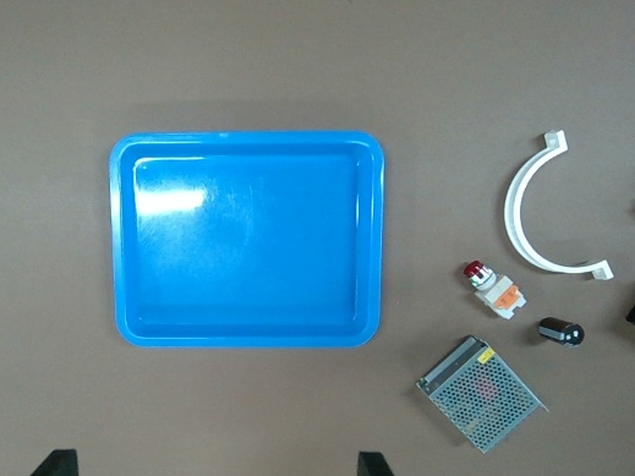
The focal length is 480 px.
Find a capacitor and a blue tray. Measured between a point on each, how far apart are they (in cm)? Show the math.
Capacitor: pixel (565, 333), depth: about 58.2 cm
Blue tray: pixel (247, 233), depth: about 61.4 cm
Gap across the image: about 41.4 cm
Depth gap = 61.4 - 58.2 = 3.2 cm
Straight-line distance = sqrt(gap across the image^2 + depth gap^2) = sqrt(41.4^2 + 3.2^2) = 41.5 cm
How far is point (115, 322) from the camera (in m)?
0.63
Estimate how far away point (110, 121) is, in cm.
59.7
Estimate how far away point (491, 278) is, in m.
0.59
